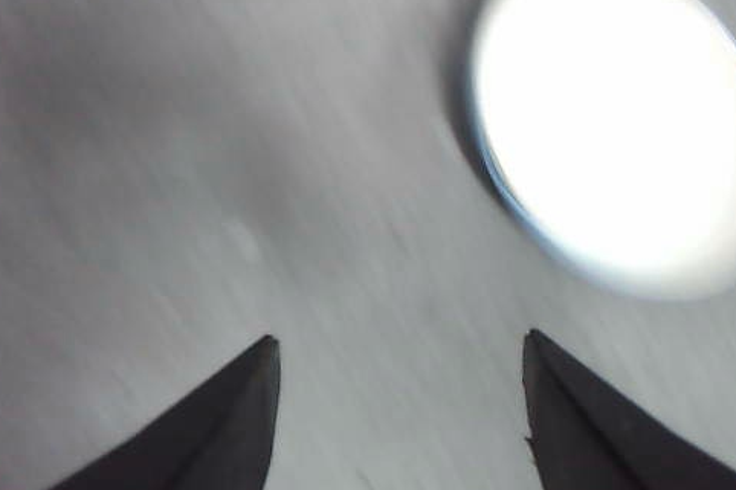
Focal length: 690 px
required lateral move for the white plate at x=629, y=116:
Right.
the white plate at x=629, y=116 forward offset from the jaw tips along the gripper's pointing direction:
12.4 in.
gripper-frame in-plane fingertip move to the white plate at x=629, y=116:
Right 5.5 in / down 1.5 in.
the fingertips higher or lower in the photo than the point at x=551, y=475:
Higher.
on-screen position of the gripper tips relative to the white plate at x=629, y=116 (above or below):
Below.
